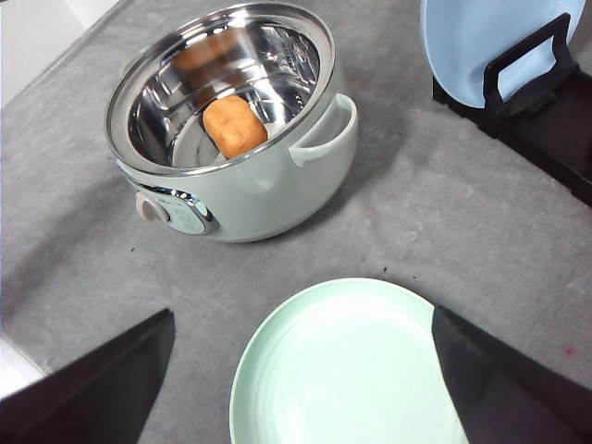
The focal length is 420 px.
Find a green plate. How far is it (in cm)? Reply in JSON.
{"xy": [339, 367], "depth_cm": 35.6}
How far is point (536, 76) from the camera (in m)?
0.450
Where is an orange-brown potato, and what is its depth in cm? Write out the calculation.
Location: (233, 125)
Opposite edges: (213, 139), (253, 112)
Apparent size = √((253 − 213)² + (139 − 112)²) = 48 px
Physical size ≈ 5.1 cm
Distance = focal length × physical size ÷ apparent size = 420 × 5.1 ÷ 48 = 44.6 cm
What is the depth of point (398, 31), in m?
0.587
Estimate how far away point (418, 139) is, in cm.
47.6
